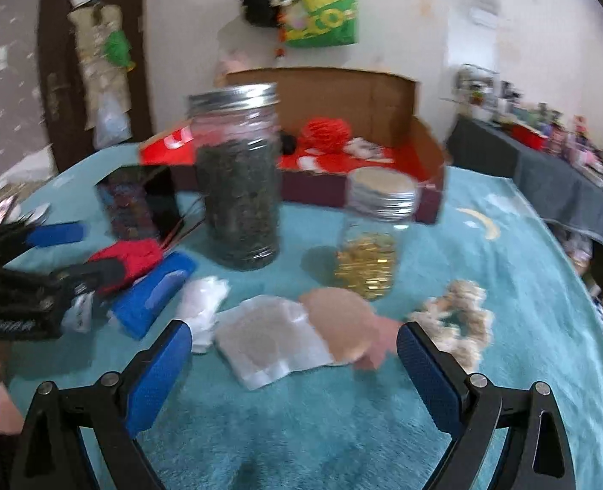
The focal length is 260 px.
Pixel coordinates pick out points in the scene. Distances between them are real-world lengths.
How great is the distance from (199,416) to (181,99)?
174.8 centimetres

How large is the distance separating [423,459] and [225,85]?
0.585m

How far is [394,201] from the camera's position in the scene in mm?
130

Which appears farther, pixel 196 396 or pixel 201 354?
pixel 201 354

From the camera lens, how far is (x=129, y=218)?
7.70 inches

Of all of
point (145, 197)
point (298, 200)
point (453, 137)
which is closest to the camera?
point (145, 197)

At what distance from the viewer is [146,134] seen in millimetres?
1444

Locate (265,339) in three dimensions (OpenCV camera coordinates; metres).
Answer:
(-0.018, 0.048, 0.128)

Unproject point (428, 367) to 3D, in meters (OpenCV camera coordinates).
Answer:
(0.046, 0.044, 0.080)

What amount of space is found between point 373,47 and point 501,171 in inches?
33.18

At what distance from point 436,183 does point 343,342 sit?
0.168 meters

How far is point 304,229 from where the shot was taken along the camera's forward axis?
23.8cm

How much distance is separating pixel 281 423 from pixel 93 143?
1.602 meters

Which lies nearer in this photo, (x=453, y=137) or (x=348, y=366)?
(x=348, y=366)

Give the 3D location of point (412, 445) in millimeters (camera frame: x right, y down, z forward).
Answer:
(56, 97, 92)

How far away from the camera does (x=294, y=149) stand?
15.16 inches

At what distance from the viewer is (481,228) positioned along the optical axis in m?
0.248

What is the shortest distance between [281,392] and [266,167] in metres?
0.131

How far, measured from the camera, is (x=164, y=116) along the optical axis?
1.442 metres

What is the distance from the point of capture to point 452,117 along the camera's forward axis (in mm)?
1062

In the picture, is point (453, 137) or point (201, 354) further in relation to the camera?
point (453, 137)

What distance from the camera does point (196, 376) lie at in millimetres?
123

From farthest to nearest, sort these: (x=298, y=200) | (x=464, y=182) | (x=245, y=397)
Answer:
(x=464, y=182), (x=298, y=200), (x=245, y=397)
